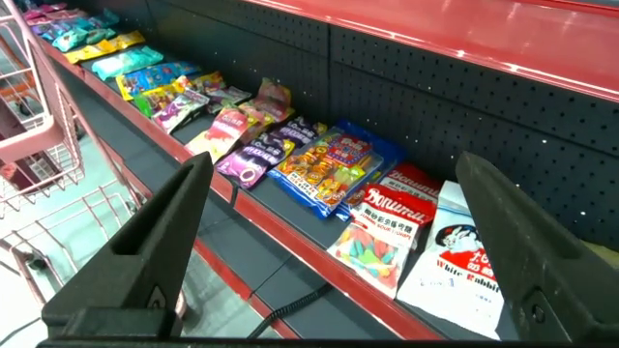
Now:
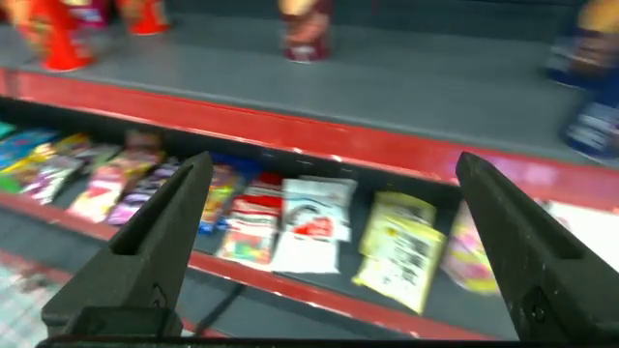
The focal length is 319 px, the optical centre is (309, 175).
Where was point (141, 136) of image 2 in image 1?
[274, 88]
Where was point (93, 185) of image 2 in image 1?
[215, 126]
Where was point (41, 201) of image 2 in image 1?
[167, 131]
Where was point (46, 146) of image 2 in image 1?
[186, 78]
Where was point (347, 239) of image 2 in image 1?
hidden
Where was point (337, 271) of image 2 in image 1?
[498, 339]
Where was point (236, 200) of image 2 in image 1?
[370, 189]
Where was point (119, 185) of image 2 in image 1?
[238, 133]
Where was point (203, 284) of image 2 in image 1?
[291, 270]
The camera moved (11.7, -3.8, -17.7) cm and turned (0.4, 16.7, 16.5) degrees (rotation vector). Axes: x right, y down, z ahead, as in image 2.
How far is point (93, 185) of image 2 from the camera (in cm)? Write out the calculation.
Same point in image 1: (215, 126)
Lens distortion: small
Without the rotation = (215, 126) rotated by (-0.4, -16.7, -16.5) degrees = (90, 169)
Parallax in y = 169 - 185 = -16 px
Pixels from centre = 169 - 175 = -6 px
Depth = (focal length * move down - pixels from centre * move ahead) / parallax = (319 * (-3.8) - (-6) * (-17.7)) / (-16) = (-1212.2 - 106.2) / (-16) = -1318.4 / (-16) = 82.4 cm
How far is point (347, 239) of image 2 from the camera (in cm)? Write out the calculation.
Same point in image 1: hidden, so can't triangulate
Estimated depth ~ 71.7 cm
